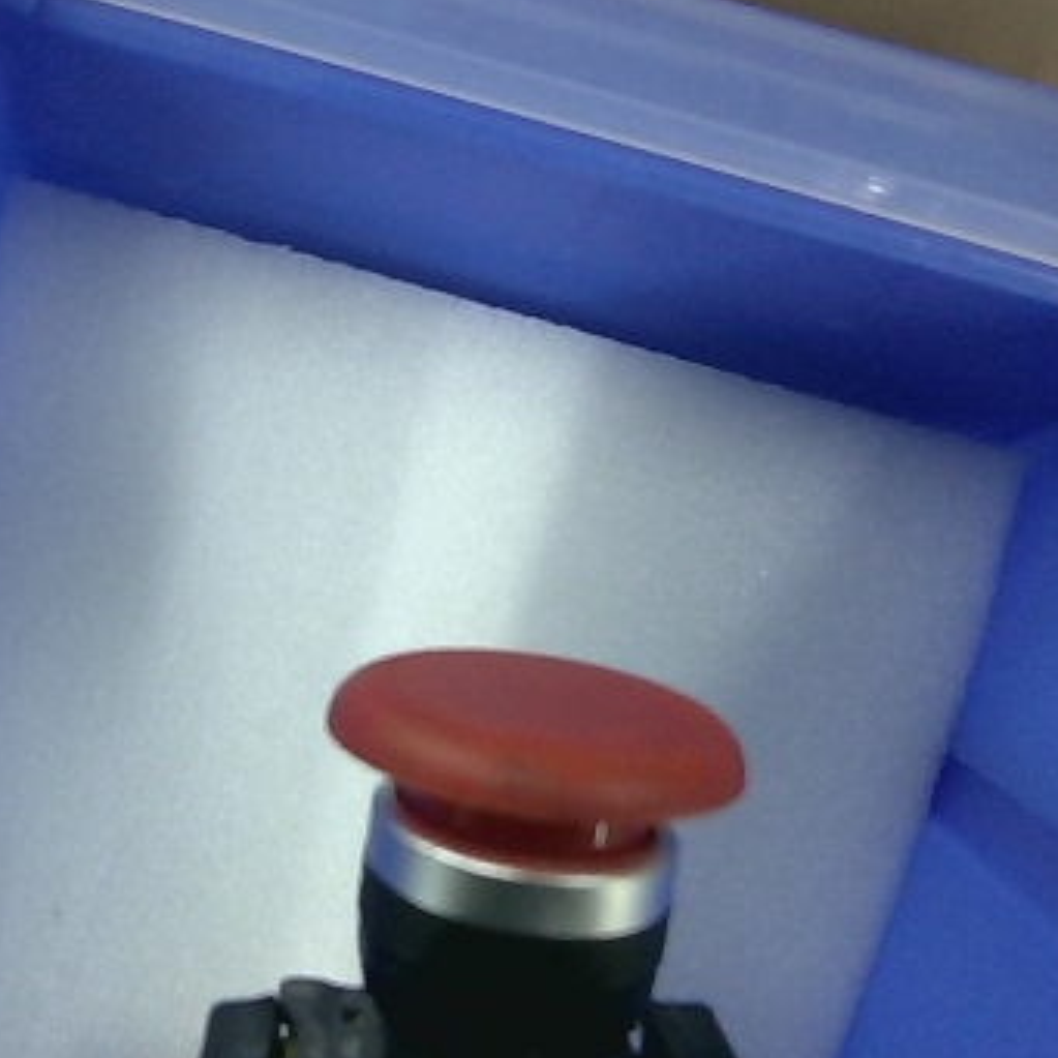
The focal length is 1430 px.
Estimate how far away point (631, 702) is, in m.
0.140
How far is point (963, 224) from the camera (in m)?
0.194
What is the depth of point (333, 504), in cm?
23.6
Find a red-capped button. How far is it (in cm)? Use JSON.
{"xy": [529, 758], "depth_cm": 12.5}
